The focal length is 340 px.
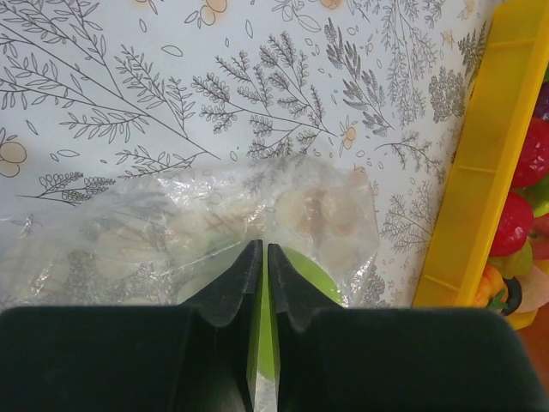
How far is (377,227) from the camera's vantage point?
319 mm

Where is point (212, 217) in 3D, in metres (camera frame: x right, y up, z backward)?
(-0.036, -0.005, -0.218)

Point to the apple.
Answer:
[319, 276]

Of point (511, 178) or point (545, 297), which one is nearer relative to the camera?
point (511, 178)

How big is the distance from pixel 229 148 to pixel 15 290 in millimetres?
137

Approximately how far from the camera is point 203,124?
0.20 metres

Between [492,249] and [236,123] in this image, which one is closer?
[236,123]

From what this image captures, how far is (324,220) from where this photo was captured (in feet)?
0.91

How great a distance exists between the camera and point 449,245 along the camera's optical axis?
1.174ft

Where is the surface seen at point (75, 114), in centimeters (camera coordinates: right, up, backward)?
(-9.4, 4.6, -16.2)

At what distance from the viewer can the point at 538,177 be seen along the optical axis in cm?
33.2

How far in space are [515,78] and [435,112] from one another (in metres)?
0.08

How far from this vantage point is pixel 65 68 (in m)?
0.16

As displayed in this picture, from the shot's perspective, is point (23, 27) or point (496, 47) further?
point (496, 47)

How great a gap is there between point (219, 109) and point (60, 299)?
138 mm

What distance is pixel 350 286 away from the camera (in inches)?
12.25

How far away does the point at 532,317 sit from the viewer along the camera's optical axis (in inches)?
18.43
